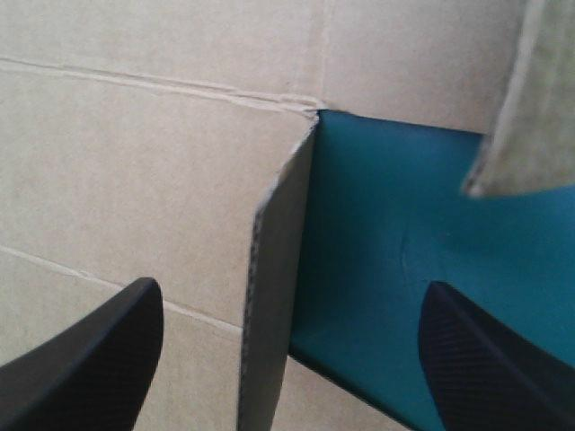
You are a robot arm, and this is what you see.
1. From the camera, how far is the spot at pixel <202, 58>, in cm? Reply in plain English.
The estimated depth of the spot at pixel <202, 58> from the camera is 17.8 cm.
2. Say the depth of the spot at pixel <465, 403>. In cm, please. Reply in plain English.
The spot at pixel <465, 403> appears at a camera distance of 9.5 cm.
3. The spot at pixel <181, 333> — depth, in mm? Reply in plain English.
The camera is separated from the spot at pixel <181, 333> by 214 mm.
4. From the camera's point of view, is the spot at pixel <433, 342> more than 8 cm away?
yep
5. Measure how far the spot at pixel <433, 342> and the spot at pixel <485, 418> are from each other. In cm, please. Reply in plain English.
The estimated distance from the spot at pixel <485, 418> to the spot at pixel <433, 342> is 2.6 cm.
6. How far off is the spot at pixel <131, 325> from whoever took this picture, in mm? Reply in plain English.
The estimated depth of the spot at pixel <131, 325> from the camera is 100 mm.
